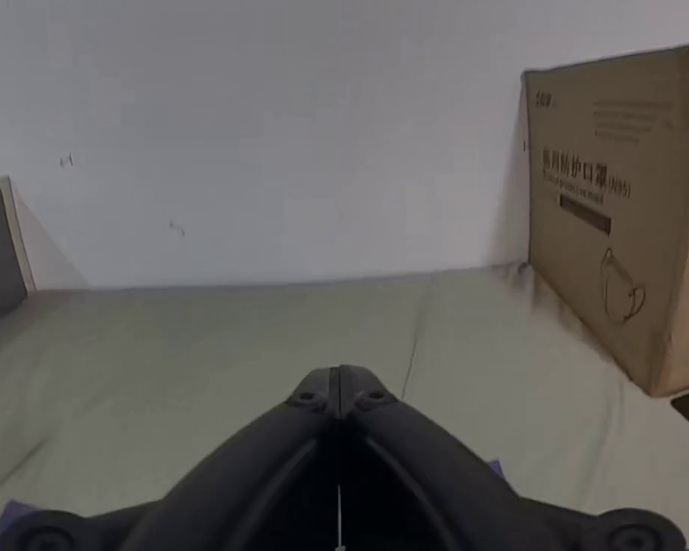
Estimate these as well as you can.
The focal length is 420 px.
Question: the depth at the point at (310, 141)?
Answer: About 0.98 metres.

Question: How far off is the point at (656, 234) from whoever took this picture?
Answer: About 0.50 metres.

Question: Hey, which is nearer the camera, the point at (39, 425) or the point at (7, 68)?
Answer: The point at (39, 425).

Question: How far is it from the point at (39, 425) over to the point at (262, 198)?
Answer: About 0.72 metres.

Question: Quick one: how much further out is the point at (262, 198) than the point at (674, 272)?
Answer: About 0.57 metres.

